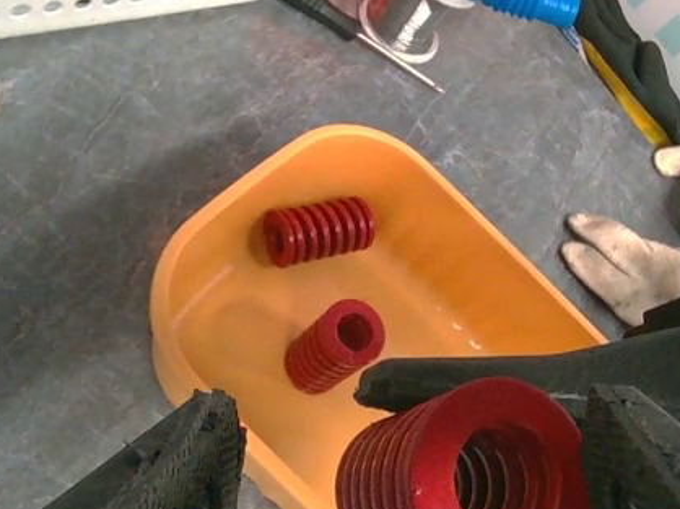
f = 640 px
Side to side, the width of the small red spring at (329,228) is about 3 centimetres.
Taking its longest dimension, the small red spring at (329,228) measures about 6 centimetres.
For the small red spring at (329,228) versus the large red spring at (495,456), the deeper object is the small red spring.
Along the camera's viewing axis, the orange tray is 36 centimetres out.
